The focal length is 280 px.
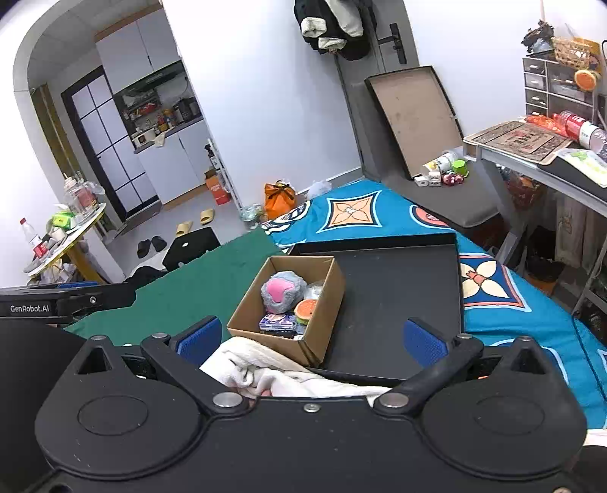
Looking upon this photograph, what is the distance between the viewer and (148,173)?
246.1 cm

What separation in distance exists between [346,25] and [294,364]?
1.37 m

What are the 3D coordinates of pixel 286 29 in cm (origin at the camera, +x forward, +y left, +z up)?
(130.8, 15.3, 132.0)

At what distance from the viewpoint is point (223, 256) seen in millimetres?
847

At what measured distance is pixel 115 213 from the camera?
9.319 feet

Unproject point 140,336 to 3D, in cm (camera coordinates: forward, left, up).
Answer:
(65.9, 47.7, -24.0)

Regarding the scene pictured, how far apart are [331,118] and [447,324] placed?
1.63m

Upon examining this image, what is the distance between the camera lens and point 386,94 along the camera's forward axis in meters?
0.89

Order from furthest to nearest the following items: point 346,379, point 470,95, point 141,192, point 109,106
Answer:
point 141,192, point 109,106, point 470,95, point 346,379

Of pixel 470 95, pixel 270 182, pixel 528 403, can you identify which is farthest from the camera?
pixel 270 182

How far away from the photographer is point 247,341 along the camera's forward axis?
435 millimetres

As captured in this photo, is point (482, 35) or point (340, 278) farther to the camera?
point (482, 35)

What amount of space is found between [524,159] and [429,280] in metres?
0.30

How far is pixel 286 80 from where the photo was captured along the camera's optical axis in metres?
1.50

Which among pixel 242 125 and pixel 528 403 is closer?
pixel 528 403

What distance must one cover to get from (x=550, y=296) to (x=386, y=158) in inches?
30.04

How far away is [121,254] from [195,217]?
0.85m

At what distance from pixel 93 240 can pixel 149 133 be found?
133.7cm

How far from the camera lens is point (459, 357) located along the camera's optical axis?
7.2 cm

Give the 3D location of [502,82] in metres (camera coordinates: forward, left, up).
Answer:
(0.657, -0.635, 0.559)

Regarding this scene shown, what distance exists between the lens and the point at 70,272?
1176 millimetres

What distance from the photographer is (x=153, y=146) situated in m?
2.34

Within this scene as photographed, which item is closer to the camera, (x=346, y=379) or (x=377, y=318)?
(x=346, y=379)
